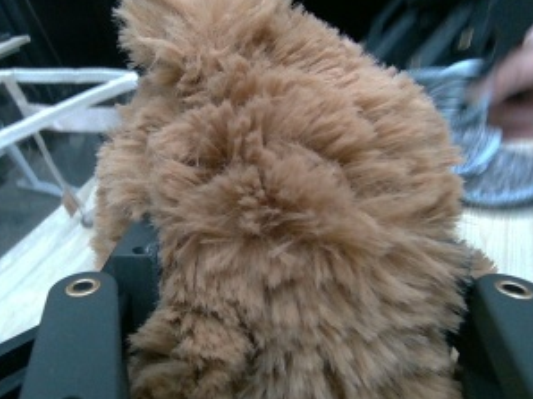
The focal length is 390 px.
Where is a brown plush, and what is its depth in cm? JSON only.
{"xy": [281, 154], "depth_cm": 7.6}
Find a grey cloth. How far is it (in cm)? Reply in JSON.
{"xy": [512, 178], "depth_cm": 16.4}
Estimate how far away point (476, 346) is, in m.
0.071
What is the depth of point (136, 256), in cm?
7.6
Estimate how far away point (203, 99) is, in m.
0.083
